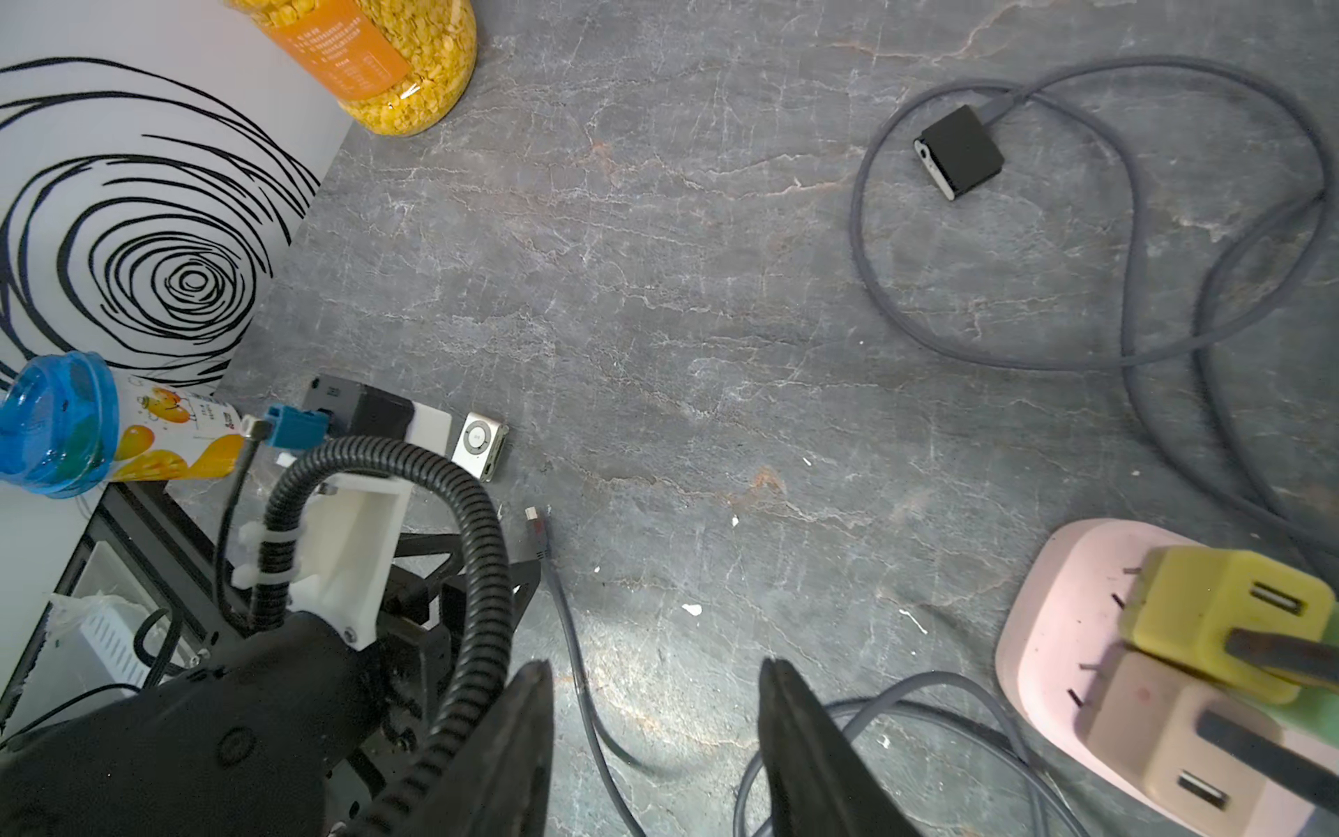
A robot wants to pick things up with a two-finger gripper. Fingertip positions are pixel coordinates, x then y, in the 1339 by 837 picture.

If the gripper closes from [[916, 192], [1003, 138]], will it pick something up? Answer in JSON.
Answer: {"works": true}

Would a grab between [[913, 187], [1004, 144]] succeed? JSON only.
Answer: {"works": true}

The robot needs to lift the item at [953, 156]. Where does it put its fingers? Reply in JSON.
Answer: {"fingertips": [[913, 188], [1000, 134]]}

